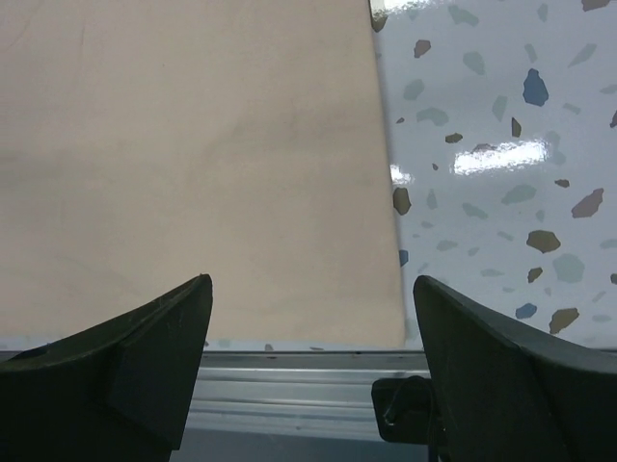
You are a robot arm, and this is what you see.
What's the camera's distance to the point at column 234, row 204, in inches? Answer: It's 11.8 inches away.
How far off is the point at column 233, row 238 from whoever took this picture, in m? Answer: About 0.313 metres.
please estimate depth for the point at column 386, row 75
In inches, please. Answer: 9.3 inches from the camera.
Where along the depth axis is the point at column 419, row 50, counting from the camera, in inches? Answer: Around 8.9 inches.
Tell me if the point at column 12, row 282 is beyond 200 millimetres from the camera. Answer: Yes.
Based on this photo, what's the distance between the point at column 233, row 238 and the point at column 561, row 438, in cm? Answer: Close to 27.4 centimetres.
